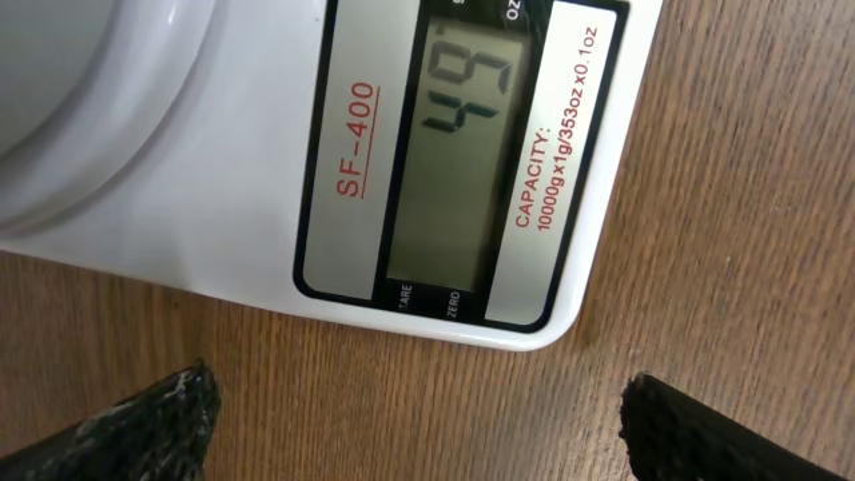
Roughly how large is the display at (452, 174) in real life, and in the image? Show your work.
Actual size ≈ 5.2 cm
Opposite edges: (433, 283), (480, 27)
Apparent size = sqrt((480 - 433)^2 + (283 - 27)^2) = 260 px
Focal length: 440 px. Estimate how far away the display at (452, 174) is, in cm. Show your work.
Distance = focal length * actual size / apparent size = 440 * 5.2 / 260 = 8.8 cm
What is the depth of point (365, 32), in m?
0.082
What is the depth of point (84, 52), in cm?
7.0
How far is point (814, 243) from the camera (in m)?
0.099
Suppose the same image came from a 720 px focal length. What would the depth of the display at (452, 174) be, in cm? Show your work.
Distance = focal length * actual size / apparent size = 720 * 5.2 / 260 = 14.4 cm
